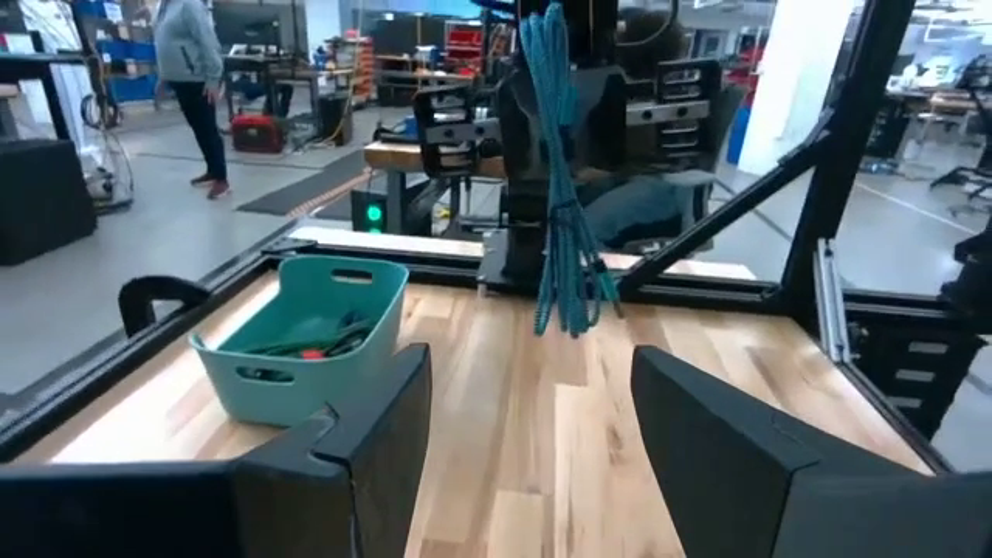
the teal bin @ x=247, y=392 camera depth	39.8 centimeters
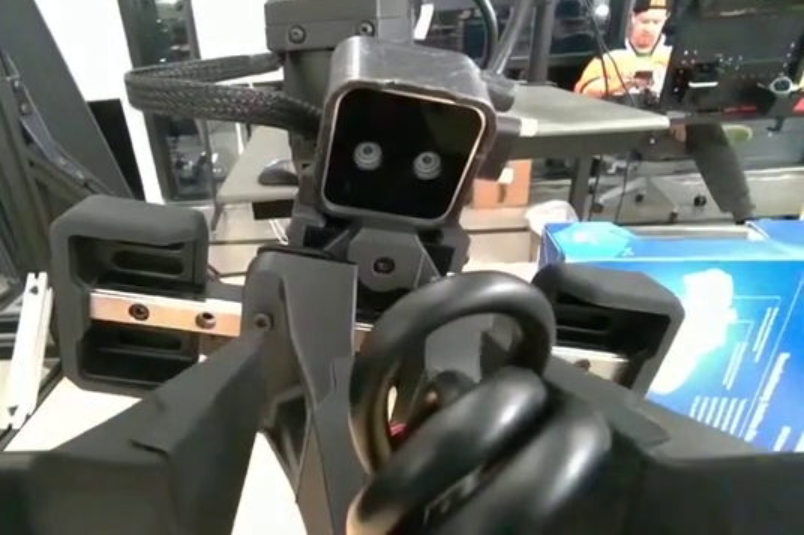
the large bright blue box @ x=699, y=319 camera depth	31.9 centimeters
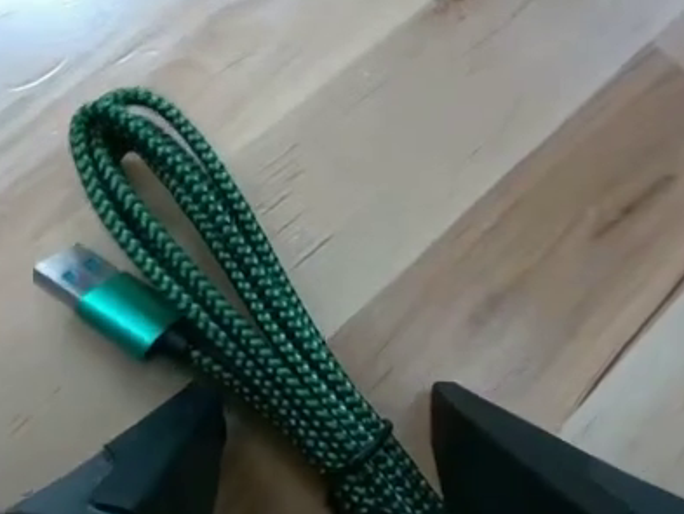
the green metal plug @ x=101, y=297 camera depth	9.7 centimeters
